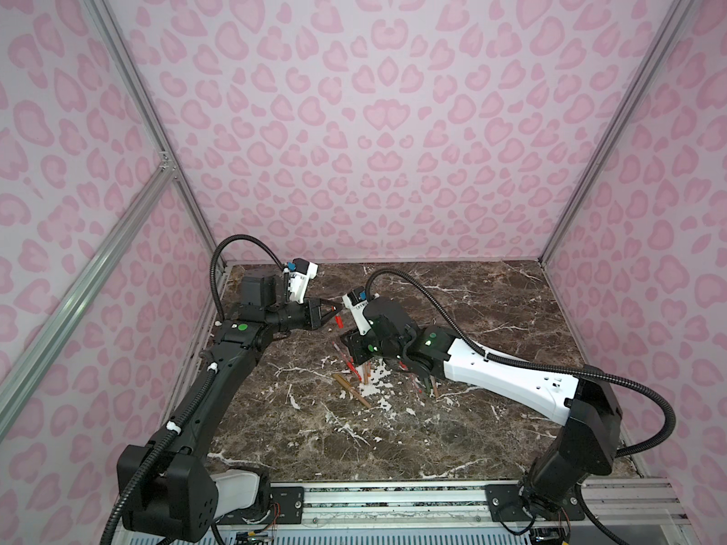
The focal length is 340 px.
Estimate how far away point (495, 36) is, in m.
0.767
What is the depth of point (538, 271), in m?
1.207
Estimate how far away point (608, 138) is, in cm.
90.2
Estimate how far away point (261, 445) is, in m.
0.836
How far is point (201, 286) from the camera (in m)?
1.157
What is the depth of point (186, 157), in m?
0.960
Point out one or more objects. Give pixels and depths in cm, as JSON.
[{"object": "gold pen", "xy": [343, 382], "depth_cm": 93.2}, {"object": "aluminium frame diagonal", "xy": [132, 215], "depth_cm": 78.7}, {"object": "aluminium base rail", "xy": [656, 500], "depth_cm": 76.6}]
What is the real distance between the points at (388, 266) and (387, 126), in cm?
46.9
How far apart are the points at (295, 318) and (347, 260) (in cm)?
60.3
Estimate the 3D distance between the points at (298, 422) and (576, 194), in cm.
104.6
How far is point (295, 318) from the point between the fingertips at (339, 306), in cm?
12.5
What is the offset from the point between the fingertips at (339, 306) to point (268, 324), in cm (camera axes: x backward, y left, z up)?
15.6, 11.6, -2.6
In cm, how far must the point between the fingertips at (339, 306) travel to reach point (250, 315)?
21.3
